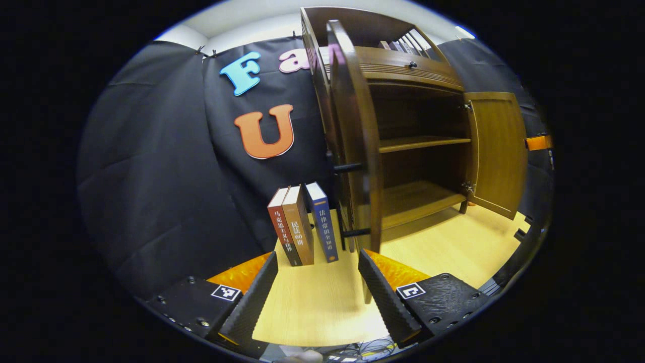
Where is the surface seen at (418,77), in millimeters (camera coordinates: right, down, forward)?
(283, -348, 299)

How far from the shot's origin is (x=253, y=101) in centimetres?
67.0

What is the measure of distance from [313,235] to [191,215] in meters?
0.515

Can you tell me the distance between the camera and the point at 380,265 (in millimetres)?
107

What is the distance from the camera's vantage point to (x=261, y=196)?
2.760 ft

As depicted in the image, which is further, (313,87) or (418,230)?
(313,87)

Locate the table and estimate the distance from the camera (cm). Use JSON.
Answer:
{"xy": [312, 302], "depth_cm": 32.0}

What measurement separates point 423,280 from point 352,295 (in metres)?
0.370

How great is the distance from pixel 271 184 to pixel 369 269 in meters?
0.779

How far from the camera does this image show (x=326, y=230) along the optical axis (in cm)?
44.3

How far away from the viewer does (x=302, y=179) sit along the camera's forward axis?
0.832 meters

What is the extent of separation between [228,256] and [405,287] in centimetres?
84.4

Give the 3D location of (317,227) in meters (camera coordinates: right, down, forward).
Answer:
(-0.008, 0.139, 0.441)

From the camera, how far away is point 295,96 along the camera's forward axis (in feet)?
2.260

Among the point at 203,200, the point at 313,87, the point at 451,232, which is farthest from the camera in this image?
the point at 313,87

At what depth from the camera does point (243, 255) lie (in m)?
0.753

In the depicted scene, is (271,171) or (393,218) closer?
(393,218)

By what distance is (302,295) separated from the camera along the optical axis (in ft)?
1.152
